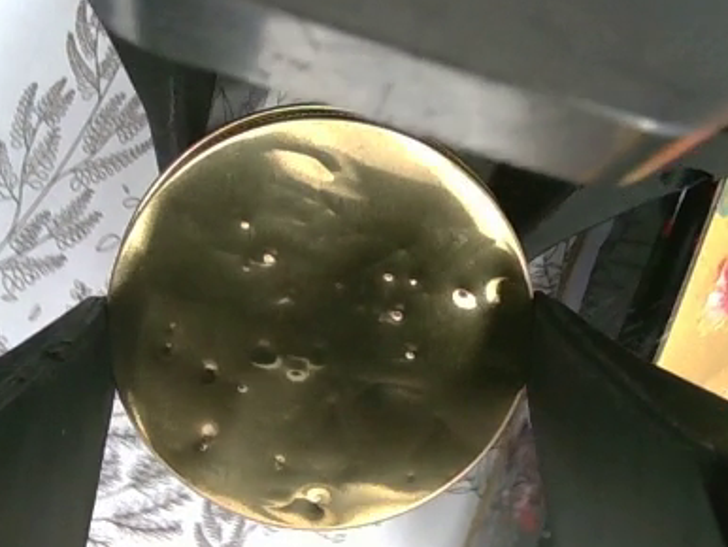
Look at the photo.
From where the picture was taken, the surface at (x=727, y=432) is about 84 millimeters away.
From where the picture was taken, the surface at (x=617, y=536) is about 97 millimeters away.
From where the picture was taken, the surface at (x=585, y=38) is about 35 millimeters away.
From where the picture was taken, the surface at (x=315, y=374) is about 140 millimeters away.
From where the picture was taken, the surface at (x=353, y=372) is about 140 millimeters away.
From where the picture was taken, the surface at (x=438, y=519) is about 227 millimeters away.
The surface at (x=180, y=351) has a depth from the camera of 137 millimeters.
